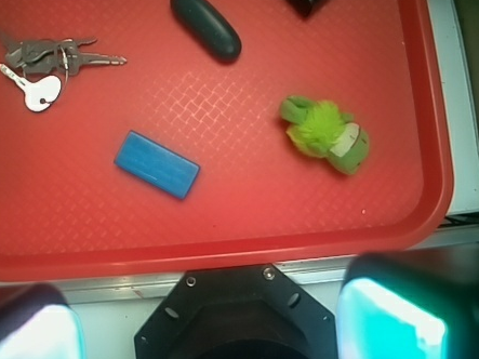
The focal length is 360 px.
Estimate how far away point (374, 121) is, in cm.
30.1
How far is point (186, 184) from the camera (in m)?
0.286
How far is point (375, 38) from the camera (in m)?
0.306
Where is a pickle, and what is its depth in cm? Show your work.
Position in the image: (205, 23)
Endpoints: (194, 36), (219, 12)
Size in pixels = sqrt((219 - 194)^2 + (36 - 12)^2) = 35 px
Real size ≈ 2.8 cm
Depth = focal length * real size / size in pixels = 360 * 2.8 / 35 = 28.8 cm
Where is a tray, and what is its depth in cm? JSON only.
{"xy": [241, 218], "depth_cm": 29.4}
